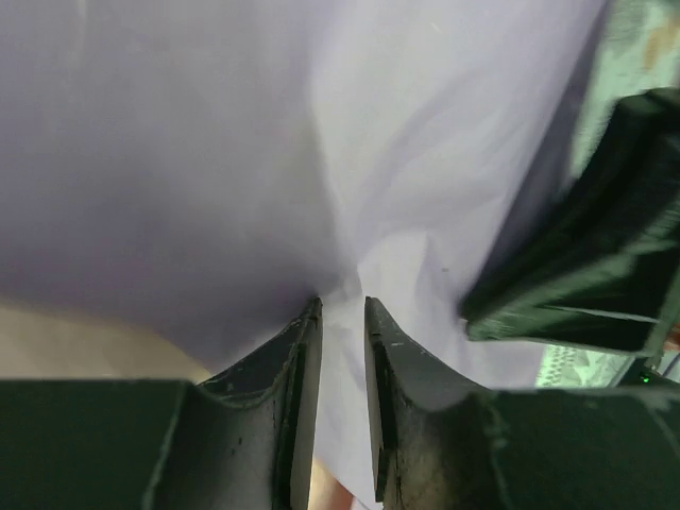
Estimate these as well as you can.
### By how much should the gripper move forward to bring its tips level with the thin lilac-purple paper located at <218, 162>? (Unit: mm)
Something like 13 millimeters.

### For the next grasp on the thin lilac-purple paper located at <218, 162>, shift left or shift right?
I'd say left.

